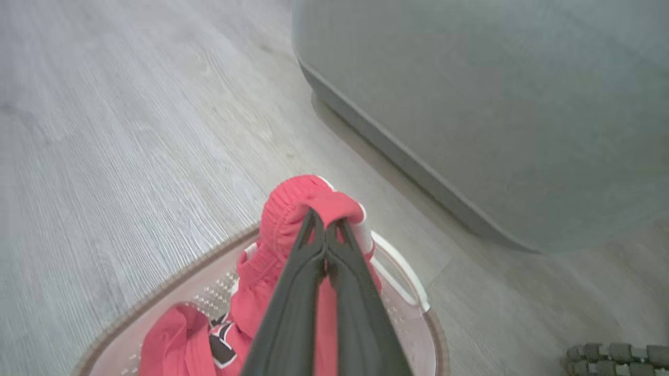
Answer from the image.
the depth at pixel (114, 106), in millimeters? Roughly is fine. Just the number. 519
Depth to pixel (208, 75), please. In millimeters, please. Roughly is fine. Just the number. 600
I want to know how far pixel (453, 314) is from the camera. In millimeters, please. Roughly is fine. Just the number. 402
